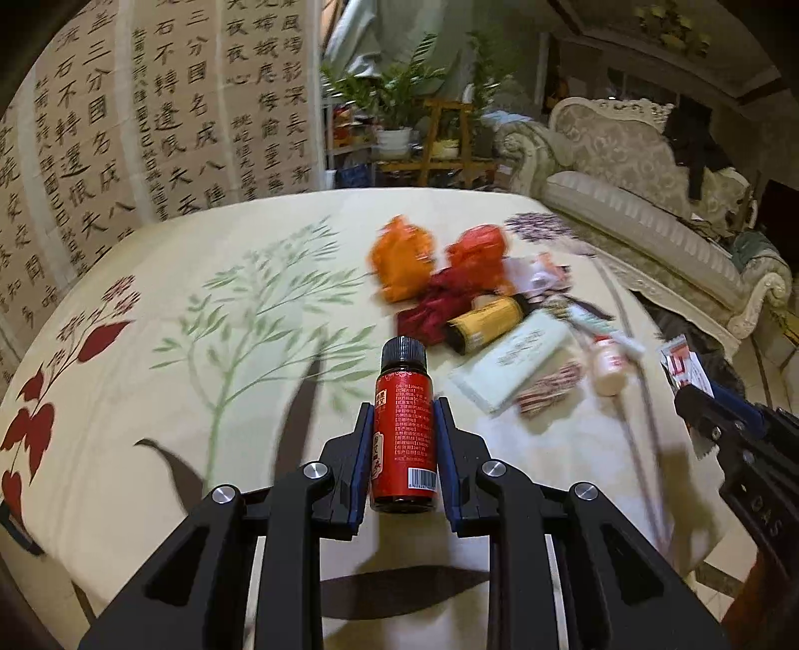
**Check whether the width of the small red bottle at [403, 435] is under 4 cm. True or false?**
True.

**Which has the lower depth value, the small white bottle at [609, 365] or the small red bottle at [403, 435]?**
The small red bottle, by the look of it.

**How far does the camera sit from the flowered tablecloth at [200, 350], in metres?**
It's about 0.191 m away.

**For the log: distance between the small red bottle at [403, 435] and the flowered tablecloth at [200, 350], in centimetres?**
That's roughly 17.6 cm.

